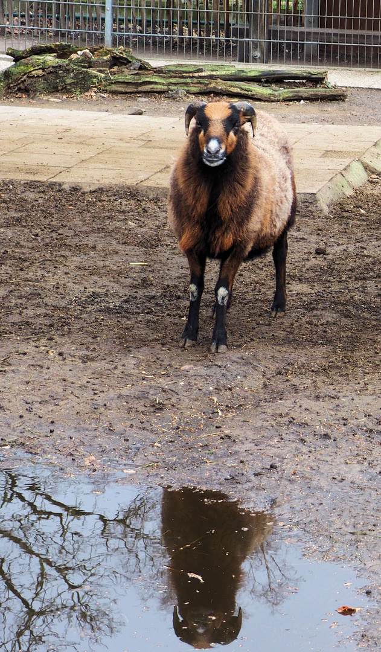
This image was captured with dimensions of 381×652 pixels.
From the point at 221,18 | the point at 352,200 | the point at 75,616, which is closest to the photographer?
the point at 75,616

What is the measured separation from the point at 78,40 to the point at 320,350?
13613mm

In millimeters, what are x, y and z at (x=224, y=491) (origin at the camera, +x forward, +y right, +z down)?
(3715, 158, 756)

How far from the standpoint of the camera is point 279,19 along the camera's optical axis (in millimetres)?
16781

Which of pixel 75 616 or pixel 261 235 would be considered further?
pixel 261 235

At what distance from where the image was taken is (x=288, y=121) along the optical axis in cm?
1209

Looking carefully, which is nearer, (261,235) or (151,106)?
(261,235)

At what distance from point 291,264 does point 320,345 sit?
5.94ft

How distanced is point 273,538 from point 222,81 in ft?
37.6

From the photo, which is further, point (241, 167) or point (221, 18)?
point (221, 18)

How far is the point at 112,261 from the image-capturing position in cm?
691

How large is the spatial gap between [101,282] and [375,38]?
41.7 feet

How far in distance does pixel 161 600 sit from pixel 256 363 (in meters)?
2.24

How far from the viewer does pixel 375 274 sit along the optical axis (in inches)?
265

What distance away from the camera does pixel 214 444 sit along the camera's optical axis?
4.12 meters

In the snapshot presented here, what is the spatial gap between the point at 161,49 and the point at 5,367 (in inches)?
544

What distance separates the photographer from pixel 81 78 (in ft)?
46.0

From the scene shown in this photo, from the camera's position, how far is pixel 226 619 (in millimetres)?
2912

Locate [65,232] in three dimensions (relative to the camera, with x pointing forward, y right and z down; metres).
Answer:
(7.54, -1.16, -0.87)

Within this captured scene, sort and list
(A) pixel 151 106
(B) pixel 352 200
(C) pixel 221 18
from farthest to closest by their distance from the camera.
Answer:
(C) pixel 221 18, (A) pixel 151 106, (B) pixel 352 200

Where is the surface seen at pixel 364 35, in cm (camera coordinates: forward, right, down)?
(1673, 359, -598)

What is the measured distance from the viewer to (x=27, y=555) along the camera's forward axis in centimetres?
324

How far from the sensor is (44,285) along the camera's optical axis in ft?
20.6
